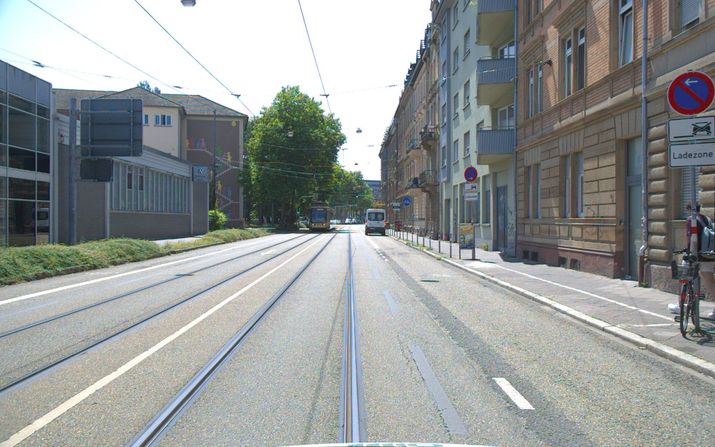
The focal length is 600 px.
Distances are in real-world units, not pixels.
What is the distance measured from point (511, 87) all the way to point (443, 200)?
18362mm

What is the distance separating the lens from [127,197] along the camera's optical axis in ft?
119

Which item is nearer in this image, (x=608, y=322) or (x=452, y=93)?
(x=608, y=322)

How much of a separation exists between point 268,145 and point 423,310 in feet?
206

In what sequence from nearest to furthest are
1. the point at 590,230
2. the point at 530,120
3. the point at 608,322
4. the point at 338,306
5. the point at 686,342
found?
the point at 686,342, the point at 608,322, the point at 338,306, the point at 590,230, the point at 530,120

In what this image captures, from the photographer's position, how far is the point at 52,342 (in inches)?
290

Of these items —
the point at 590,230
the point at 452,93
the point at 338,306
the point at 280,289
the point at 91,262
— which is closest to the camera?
the point at 338,306

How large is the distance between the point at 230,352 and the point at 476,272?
11973mm

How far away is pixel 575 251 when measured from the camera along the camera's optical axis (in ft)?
58.6

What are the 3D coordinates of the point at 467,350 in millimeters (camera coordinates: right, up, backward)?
(1241, -1481, -7143)

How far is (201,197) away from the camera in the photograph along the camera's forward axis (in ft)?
179

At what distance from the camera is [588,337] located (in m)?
8.20

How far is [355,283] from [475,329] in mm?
6464

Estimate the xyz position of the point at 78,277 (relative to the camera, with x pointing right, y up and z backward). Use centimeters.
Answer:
(-767, -147, -1615)

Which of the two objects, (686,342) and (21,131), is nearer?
(686,342)

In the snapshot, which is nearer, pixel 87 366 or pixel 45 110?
pixel 87 366

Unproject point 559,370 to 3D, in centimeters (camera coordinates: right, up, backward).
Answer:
(206, -151, -632)

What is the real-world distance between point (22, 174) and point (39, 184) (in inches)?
94.0

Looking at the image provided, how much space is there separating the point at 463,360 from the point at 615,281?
900 centimetres

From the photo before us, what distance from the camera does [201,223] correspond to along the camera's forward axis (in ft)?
178

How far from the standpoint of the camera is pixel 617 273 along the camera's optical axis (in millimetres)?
15158

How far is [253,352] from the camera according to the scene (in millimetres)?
6947

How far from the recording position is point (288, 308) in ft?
34.3
